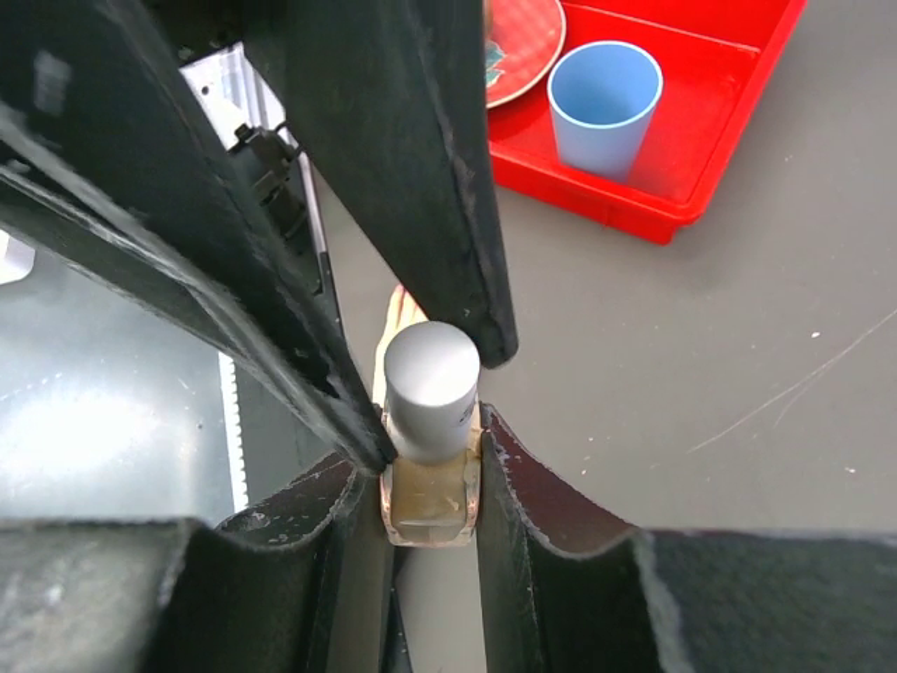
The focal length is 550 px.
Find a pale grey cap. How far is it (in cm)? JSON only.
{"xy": [432, 382], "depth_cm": 8.4}
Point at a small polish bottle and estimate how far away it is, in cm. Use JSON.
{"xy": [428, 494], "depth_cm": 10.9}
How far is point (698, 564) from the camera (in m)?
0.03
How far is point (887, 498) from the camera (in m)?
0.41
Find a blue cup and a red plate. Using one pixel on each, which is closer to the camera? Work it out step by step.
Blue cup: at (606, 83), depth ≈ 46.6 cm
Red plate: at (523, 35), depth ≈ 61.2 cm
Compare the depths: 46.6 < 61.2
Answer: blue cup
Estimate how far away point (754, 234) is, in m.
0.51
